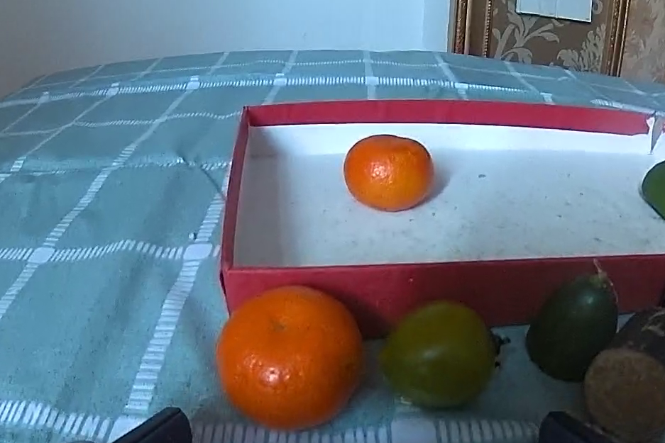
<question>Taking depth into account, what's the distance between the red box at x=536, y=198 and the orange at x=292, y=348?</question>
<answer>8 inches</answer>
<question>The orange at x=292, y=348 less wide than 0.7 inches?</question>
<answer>No</answer>
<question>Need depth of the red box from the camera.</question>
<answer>12 inches</answer>
